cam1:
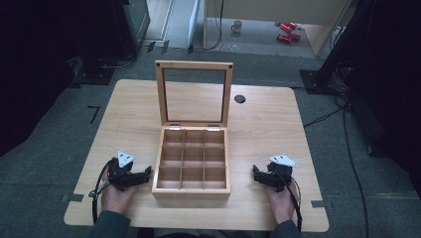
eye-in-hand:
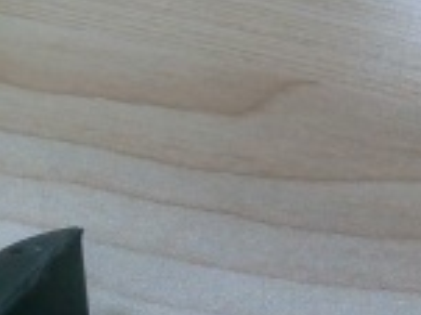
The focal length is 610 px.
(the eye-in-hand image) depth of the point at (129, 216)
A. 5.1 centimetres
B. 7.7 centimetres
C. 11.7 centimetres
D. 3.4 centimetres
C. 11.7 centimetres
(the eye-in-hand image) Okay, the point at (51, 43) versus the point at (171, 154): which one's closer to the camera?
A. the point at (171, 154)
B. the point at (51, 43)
A. the point at (171, 154)
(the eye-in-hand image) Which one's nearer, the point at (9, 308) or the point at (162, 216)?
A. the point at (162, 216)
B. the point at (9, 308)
B. the point at (9, 308)
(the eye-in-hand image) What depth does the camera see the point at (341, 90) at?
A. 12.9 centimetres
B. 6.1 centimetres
A. 12.9 centimetres
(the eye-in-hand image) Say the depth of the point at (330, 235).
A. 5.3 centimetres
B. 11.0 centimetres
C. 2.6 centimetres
B. 11.0 centimetres
